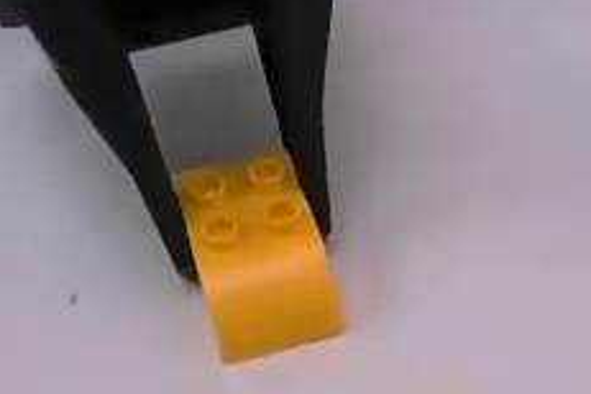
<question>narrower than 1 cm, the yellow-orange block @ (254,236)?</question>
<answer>No</answer>
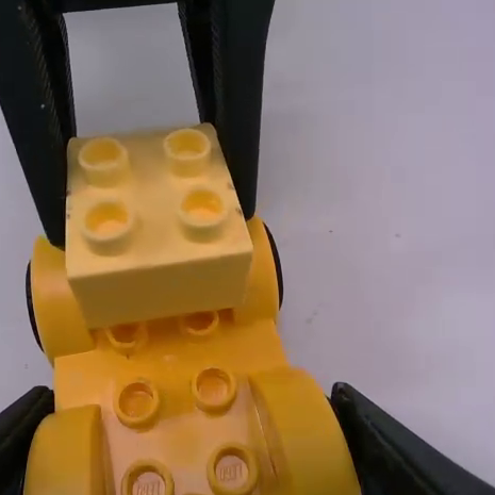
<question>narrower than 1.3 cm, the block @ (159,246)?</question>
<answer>No</answer>
